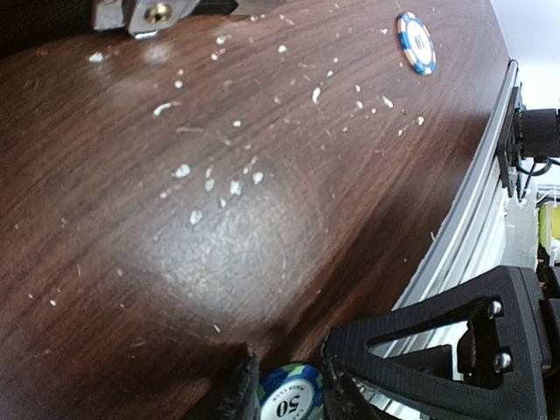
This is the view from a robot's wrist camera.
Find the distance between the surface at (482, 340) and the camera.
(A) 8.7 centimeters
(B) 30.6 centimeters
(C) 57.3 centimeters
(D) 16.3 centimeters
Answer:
(A) 8.7 centimeters
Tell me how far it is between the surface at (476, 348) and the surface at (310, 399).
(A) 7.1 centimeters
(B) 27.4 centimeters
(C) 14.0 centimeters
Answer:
(A) 7.1 centimeters
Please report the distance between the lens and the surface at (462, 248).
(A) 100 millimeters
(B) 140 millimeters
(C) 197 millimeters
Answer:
(C) 197 millimeters
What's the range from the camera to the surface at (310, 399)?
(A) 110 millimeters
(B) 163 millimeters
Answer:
(A) 110 millimeters
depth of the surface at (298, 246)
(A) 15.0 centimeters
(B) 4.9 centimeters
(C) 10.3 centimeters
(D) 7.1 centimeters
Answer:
(C) 10.3 centimeters
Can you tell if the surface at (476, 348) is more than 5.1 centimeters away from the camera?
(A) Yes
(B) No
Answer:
(A) Yes
